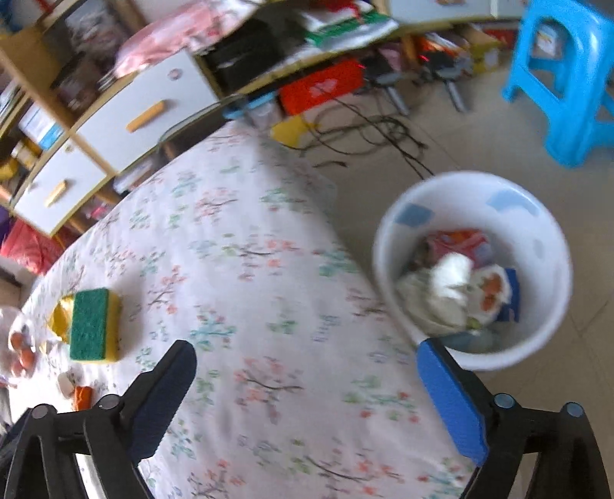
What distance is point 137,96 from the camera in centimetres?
49.8

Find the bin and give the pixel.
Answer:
(472, 269)

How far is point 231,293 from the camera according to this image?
0.233m

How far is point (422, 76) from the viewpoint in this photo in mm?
659

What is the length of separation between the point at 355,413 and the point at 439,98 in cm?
90.9

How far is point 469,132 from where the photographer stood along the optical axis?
1.924 feet

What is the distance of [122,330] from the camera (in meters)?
0.250

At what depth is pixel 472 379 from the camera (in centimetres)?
7.0

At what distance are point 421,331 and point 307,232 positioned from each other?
0.135 m

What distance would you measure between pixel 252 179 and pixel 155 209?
0.153 metres

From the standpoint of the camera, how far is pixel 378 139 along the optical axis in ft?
2.136

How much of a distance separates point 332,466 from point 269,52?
2.825 ft

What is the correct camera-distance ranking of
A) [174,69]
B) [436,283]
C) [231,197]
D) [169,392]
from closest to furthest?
1. [169,392]
2. [436,283]
3. [231,197]
4. [174,69]

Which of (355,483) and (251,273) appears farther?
(251,273)

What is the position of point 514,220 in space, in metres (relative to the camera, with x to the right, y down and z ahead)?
(0.223, -0.041, 0.216)

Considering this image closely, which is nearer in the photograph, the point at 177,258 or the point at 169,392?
the point at 169,392

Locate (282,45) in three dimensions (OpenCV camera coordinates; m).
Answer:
(-0.072, -0.628, 0.581)

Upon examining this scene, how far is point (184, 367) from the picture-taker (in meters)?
0.086
